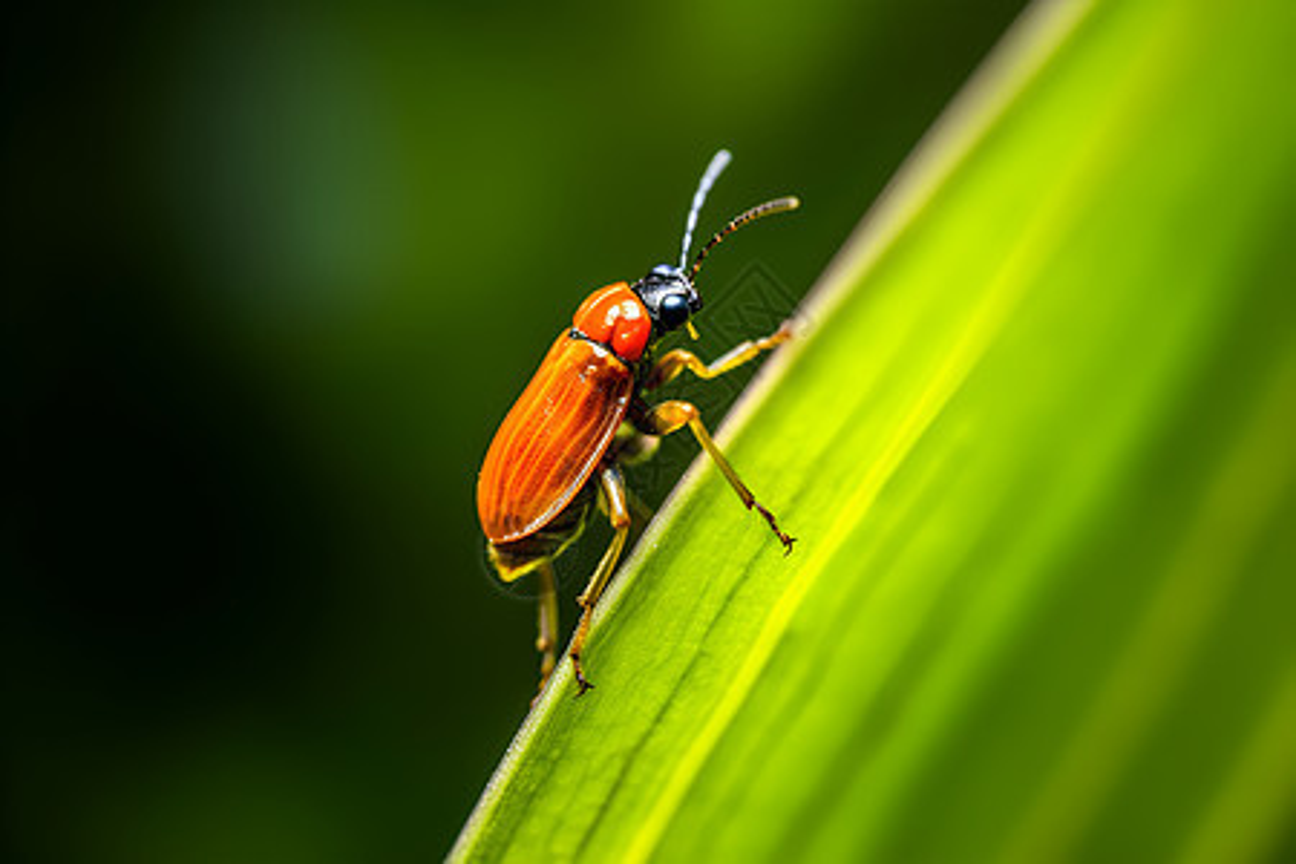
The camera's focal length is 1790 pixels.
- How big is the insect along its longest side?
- 1.4 centimeters
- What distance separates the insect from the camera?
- 4.4 centimeters
